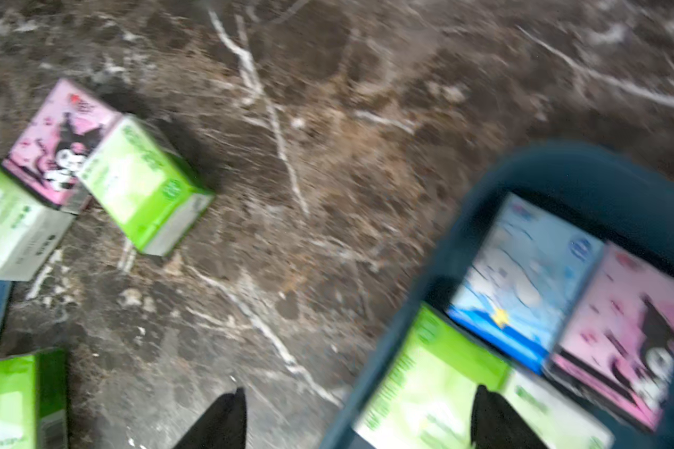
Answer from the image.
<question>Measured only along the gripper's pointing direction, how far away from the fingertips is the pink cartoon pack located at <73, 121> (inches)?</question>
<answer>6.9 in</answer>
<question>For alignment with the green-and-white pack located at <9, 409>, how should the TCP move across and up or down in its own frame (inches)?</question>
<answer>Left 8.2 in; down 4.4 in</answer>
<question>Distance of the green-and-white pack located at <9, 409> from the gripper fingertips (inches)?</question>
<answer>9.7 in</answer>
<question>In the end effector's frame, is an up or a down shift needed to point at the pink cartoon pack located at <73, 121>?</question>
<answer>Up</answer>
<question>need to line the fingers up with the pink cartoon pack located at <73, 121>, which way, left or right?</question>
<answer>Left</answer>
